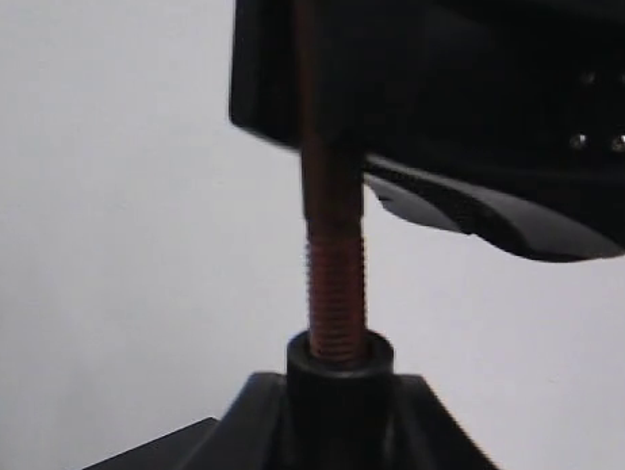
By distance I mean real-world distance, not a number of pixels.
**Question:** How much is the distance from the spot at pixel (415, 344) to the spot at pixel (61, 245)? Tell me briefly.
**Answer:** That's roughly 22.3 in.

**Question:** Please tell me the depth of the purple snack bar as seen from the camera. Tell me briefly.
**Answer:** I can't see the purple snack bar here.

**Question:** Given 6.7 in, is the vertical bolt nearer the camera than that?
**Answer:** yes

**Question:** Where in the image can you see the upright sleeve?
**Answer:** (337, 457)

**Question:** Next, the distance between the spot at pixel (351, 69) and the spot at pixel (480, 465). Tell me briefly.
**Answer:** It's about 2.1 in.

